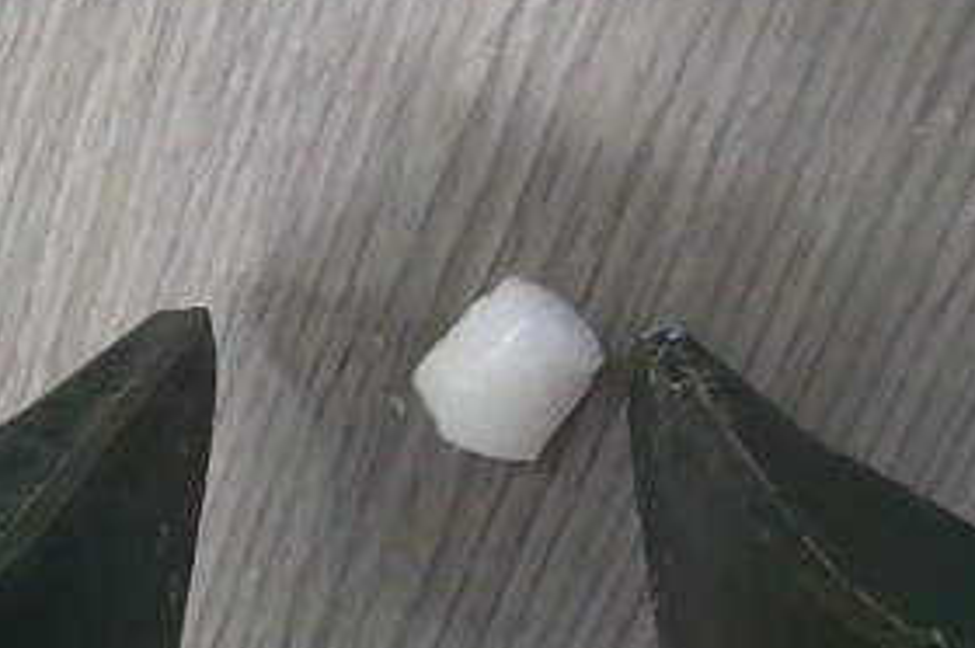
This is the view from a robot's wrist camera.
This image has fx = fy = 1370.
The depth of the small white cap is fifteen centimetres.
A grasp on the small white cap requires a jaw opening of about two centimetres.
